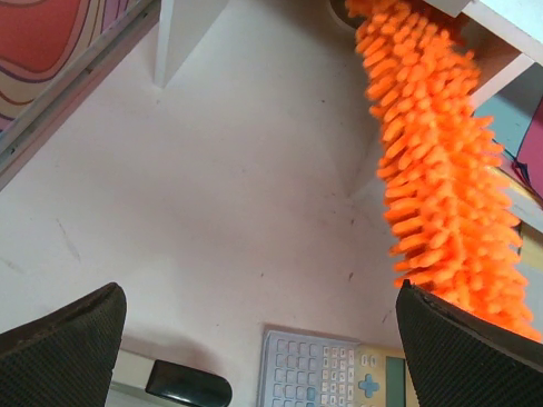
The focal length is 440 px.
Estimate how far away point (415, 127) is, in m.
0.30
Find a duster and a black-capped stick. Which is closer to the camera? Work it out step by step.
Duster: pixel (444, 162), depth ≈ 29.0 cm
Black-capped stick: pixel (171, 383), depth ≈ 32.9 cm
Comparison: 29.0 < 32.9
Closer: duster
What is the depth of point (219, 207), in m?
0.44
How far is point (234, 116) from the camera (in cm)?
48.1
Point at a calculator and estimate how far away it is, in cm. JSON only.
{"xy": [343, 380], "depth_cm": 40.5}
